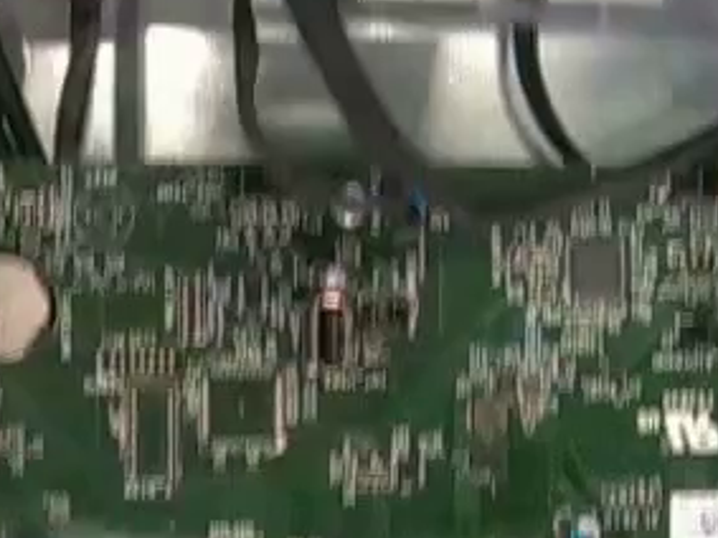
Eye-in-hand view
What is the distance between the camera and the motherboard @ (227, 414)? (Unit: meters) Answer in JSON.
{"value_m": 0.208}

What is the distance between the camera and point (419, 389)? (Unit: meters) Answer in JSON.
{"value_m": 0.215}

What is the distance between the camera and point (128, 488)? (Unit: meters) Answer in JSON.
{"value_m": 0.204}

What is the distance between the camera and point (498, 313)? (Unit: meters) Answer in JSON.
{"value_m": 0.219}

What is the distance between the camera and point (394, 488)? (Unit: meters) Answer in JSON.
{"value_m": 0.213}

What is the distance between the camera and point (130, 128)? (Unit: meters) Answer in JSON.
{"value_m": 0.221}

